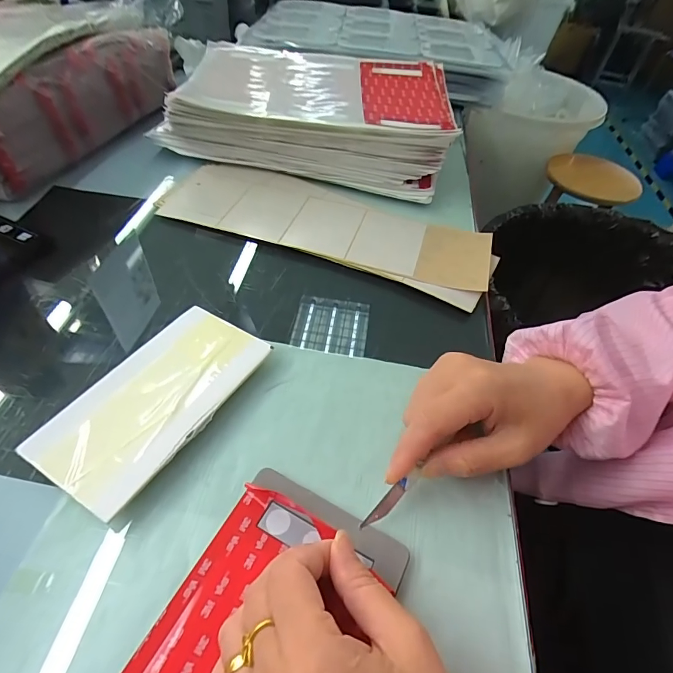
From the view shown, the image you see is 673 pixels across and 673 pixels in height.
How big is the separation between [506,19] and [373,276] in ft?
7.259

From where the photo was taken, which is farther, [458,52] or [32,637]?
[458,52]

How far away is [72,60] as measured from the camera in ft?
1.453

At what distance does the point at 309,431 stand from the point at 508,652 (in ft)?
0.534

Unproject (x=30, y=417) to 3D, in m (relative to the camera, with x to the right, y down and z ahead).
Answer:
(-0.205, 0.054, 0.271)

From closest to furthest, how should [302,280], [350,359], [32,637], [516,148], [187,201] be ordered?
[32,637] → [350,359] → [302,280] → [187,201] → [516,148]

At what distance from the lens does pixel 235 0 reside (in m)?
0.798

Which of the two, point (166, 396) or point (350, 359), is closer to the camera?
point (166, 396)

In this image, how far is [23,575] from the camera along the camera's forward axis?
215 mm

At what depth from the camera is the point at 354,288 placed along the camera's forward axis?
38.4cm

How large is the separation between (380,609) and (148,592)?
125mm

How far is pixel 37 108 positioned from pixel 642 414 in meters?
0.610

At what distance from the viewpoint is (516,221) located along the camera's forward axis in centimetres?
87.5

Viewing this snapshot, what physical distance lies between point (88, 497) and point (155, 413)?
58 mm

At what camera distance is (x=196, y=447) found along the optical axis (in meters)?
0.264

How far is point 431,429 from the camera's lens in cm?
23.3

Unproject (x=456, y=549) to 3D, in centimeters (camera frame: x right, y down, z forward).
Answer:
(7.0, 12.5, 23.8)

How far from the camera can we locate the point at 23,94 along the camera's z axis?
1.317ft

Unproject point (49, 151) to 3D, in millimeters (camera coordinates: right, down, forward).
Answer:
(-313, -202, 442)

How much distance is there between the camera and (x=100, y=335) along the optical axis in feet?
4.286

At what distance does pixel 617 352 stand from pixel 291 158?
0.378 metres

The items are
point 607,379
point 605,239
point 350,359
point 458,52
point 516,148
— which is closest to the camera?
point 607,379

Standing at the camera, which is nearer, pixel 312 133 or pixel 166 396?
pixel 166 396
